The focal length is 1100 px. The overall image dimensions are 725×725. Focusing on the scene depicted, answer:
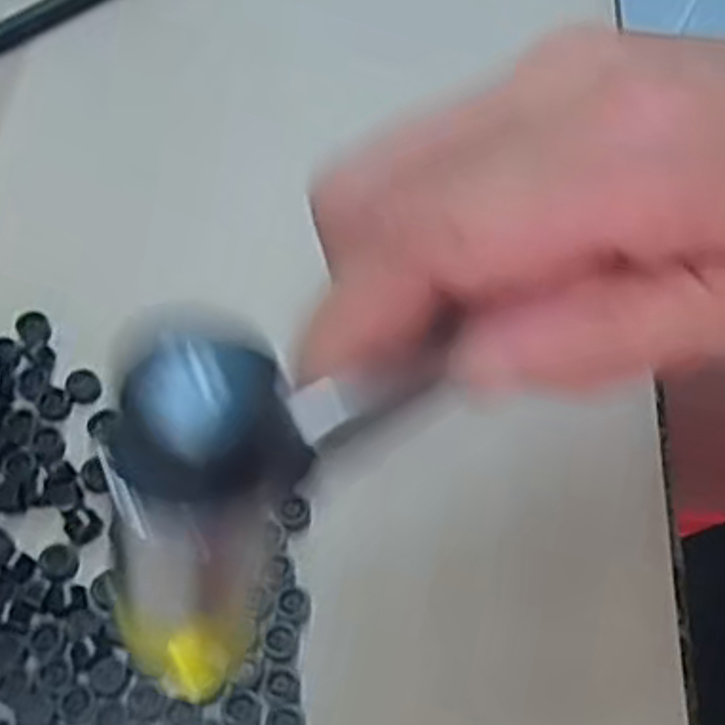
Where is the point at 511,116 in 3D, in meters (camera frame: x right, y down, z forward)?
(0.026, -0.042, 0.184)

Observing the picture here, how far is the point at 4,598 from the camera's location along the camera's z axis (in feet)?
0.906

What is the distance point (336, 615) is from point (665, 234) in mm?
135

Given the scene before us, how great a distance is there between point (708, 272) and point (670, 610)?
0.391 ft

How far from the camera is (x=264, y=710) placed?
0.850 ft

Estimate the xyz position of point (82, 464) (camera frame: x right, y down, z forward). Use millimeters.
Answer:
(-73, 27, 297)

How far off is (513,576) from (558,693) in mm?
31

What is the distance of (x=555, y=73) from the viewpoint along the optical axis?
185 millimetres

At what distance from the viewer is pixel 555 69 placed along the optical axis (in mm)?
185

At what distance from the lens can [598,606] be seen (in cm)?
27.2

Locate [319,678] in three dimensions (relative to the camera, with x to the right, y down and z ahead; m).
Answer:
(-0.010, 0.076, 0.263)

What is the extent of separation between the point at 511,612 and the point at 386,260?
124 mm

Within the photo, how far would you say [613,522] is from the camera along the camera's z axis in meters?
0.274

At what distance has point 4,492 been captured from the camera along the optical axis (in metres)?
0.292

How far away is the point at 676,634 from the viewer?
26.8cm

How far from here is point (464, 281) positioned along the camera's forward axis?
7.17 inches
